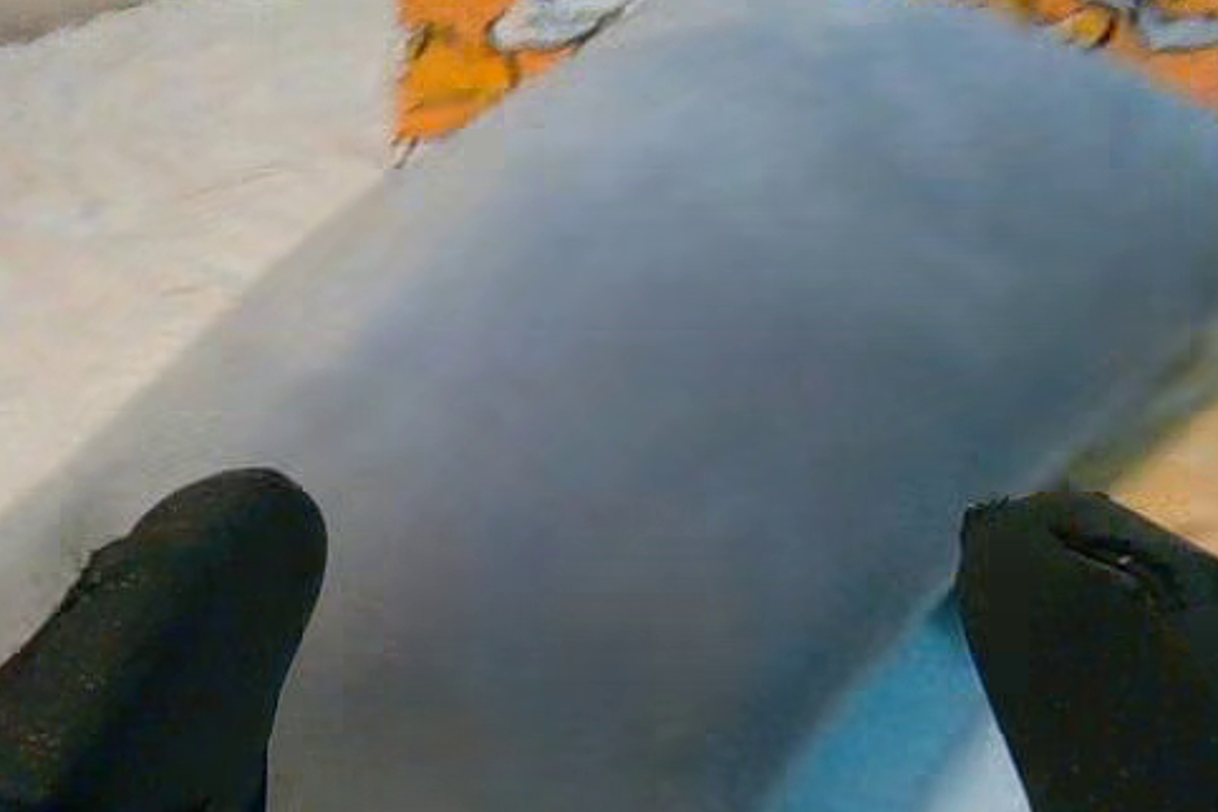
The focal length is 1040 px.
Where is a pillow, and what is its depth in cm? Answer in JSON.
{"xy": [641, 394], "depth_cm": 22.8}
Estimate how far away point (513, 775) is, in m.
0.21
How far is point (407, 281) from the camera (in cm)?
25.3
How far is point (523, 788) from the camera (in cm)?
20.7
